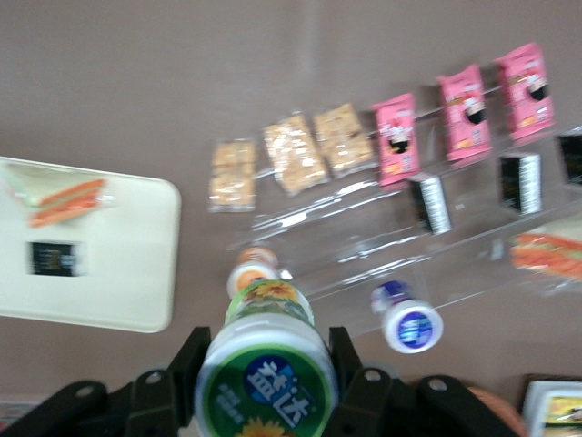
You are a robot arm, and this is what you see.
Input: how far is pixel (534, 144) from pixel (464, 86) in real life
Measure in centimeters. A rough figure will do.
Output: Around 17 cm, point to point.
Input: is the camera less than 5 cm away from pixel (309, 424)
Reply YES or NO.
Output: NO
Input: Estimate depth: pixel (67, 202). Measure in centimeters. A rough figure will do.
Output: Roughly 51 cm.
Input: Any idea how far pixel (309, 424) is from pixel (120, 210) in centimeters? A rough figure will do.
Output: They're about 54 cm apart.
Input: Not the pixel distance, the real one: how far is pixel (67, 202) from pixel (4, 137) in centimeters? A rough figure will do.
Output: It's about 17 cm.
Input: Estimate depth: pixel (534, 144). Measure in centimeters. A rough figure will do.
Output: I'd say 55 cm.
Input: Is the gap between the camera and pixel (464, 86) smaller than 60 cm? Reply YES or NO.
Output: YES
